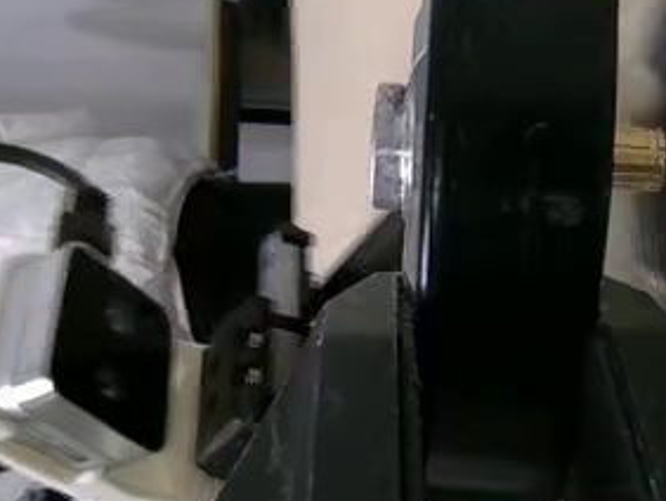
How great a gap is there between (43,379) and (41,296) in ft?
0.065

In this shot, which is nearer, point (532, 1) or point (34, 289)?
point (532, 1)

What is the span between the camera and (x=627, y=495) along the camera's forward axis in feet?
0.217

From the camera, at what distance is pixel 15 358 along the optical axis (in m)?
0.196

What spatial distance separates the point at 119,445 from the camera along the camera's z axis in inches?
8.04

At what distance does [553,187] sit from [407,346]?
17mm

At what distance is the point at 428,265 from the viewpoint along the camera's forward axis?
0.248 feet

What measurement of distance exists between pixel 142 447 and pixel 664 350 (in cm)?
15.3

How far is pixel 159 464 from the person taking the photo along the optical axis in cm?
21.4

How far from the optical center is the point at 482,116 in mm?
74

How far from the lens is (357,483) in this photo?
0.063m

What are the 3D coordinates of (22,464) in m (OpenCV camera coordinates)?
(-0.066, 0.046, 0.204)

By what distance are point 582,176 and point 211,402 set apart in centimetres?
16.1

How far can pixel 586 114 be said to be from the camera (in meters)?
0.074

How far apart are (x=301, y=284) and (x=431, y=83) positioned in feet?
0.578

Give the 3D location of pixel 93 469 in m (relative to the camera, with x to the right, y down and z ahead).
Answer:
(-0.052, 0.048, 0.208)

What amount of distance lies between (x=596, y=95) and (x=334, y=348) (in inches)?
1.14

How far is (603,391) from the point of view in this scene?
0.236ft

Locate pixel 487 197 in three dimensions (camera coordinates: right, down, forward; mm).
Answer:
(12, -4, 74)
